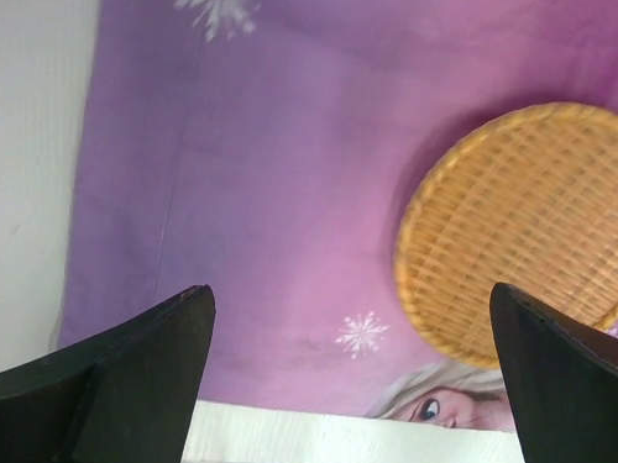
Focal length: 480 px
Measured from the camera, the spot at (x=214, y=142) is 26.1 cm away.
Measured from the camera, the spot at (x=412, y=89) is 25.9 cm away.
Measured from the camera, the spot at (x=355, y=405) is 33.6 cm away.
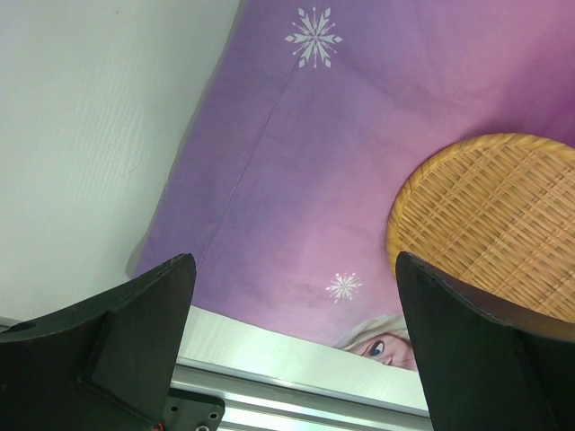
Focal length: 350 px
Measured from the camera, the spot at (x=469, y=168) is 29.5 cm away.
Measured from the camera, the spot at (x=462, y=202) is 31.3 cm away.
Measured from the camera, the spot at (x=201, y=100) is 25.7 cm away.
